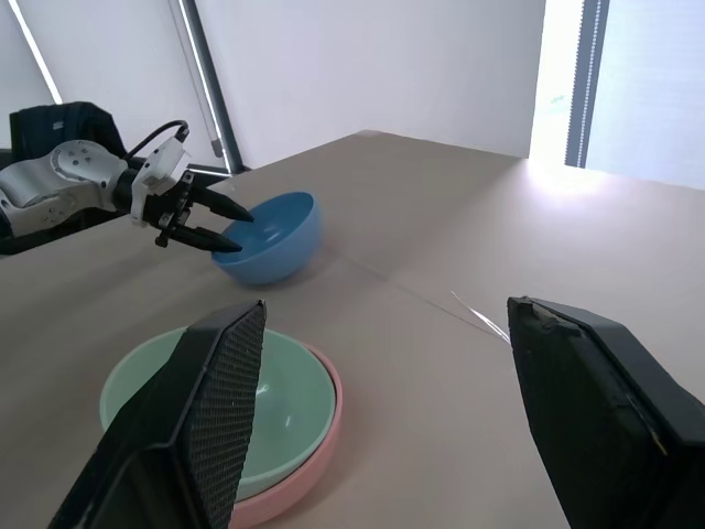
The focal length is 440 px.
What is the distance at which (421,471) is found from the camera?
0.910ft

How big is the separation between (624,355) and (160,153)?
17.30 inches

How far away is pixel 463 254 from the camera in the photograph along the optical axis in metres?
0.497

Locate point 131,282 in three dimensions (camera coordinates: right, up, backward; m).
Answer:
(-0.260, -0.023, -0.523)

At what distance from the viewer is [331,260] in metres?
0.515

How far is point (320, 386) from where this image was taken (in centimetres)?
28.8

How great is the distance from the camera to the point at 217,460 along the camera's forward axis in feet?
0.225

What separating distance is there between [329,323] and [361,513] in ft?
0.617

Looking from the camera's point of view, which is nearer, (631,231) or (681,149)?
(631,231)

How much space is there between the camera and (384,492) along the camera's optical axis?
0.879 ft

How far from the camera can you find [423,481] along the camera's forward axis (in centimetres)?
27.1

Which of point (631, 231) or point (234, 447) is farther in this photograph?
point (631, 231)

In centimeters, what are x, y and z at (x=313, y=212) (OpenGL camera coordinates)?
(-3.6, 5.5, -46.5)

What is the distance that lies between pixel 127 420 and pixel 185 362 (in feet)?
0.040

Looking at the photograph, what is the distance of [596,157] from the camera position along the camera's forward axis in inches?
32.58

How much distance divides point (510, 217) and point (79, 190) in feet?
1.617

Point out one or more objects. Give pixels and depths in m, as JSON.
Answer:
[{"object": "pink bowl", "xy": [316, 465], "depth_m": 0.243}]

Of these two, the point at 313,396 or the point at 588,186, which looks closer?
the point at 313,396
